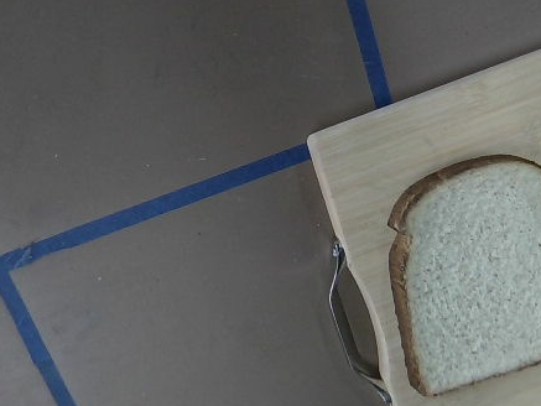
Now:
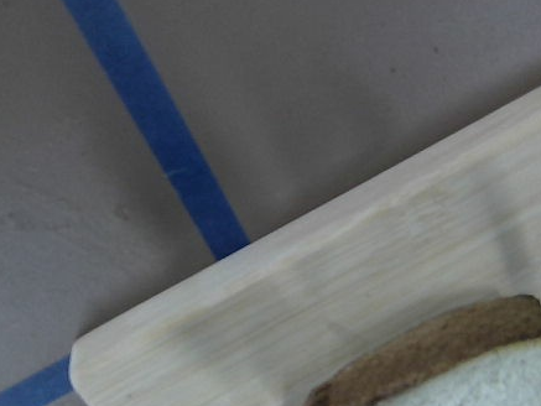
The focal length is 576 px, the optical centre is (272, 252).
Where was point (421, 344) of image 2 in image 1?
[468, 155]
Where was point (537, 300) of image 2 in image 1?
[526, 150]
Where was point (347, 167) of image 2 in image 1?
[441, 74]
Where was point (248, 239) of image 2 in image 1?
[392, 100]
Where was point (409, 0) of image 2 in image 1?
[476, 4]
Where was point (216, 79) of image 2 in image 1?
[392, 25]
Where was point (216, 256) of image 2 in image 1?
[377, 106]
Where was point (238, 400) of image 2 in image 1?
[379, 171]
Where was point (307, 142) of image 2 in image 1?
[426, 59]
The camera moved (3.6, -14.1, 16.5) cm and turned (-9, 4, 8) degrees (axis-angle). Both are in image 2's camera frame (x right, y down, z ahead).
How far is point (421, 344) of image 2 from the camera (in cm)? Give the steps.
Match in image 1: (468, 155)
Lens distortion: small
Without the rotation = (468, 155) rotated by (9, -4, -8) degrees = (410, 37)
Parallax in y = 37 − 344 = -307 px
Pixels from centre = 37 − 252 = -215 px
Depth = (focal length × move down − pixels from centre × move ahead) ÷ parallax = (576 × (-14.1) − (-215) × 16.5) ÷ (-307) = (-8121.6 − (-3547.5)) ÷ (-307) = -4574.1 ÷ (-307) = 14.9 cm
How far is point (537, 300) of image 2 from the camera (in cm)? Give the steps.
Match in image 1: (526, 150)
Lens distortion: small
Without the rotation = (526, 150) rotated by (9, -4, -8) degrees = (467, 25)
Parallax in y = 25 − 300 = -275 px
Pixels from centre = 25 − 252 = -227 px
Depth = (focal length × move down − pixels from centre × move ahead) ÷ parallax = (576 × (-14.1) − (-227) × 16.5) ÷ (-275) = (-8121.6 − (-3745.5)) ÷ (-275) = -4376.1 ÷ (-275) = 15.9 cm
